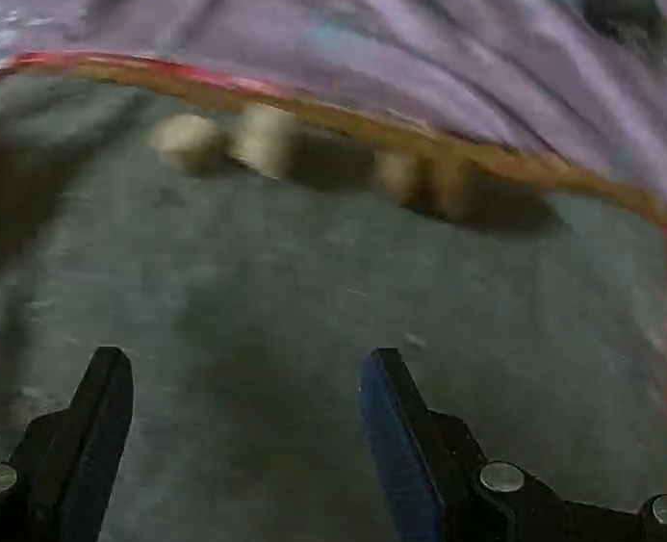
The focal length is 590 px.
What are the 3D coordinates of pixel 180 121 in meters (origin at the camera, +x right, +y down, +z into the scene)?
(-0.067, -0.066, 0.250)

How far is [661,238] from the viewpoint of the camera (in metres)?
0.215

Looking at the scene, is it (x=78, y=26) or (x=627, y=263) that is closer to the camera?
(x=627, y=263)

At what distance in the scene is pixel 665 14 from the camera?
0.348 meters

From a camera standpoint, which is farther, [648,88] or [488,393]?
[648,88]

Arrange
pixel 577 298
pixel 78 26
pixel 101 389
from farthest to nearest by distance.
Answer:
pixel 78 26
pixel 577 298
pixel 101 389

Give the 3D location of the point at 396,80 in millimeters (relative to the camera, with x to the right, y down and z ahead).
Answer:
(34, -96, 291)

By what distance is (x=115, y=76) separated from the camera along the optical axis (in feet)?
0.935

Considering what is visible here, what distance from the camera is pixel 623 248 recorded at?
21.8 cm

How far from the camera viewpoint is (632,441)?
0.180 m

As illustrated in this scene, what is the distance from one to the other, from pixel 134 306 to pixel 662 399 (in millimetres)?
198

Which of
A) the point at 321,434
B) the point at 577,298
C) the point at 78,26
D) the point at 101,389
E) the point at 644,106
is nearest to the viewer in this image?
the point at 101,389

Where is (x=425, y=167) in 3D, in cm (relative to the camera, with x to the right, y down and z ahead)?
(3.6, -4.0, 22.7)

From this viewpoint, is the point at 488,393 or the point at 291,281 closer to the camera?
the point at 488,393

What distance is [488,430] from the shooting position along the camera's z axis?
7.36 inches

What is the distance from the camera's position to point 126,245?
230 millimetres

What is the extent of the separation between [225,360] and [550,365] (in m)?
0.114

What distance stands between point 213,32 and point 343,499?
10.62 inches

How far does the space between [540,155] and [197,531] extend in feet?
0.673

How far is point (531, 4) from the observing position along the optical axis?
347 mm

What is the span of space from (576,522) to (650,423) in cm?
12.8

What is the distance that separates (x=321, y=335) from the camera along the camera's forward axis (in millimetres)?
209

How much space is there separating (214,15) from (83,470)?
0.320 meters
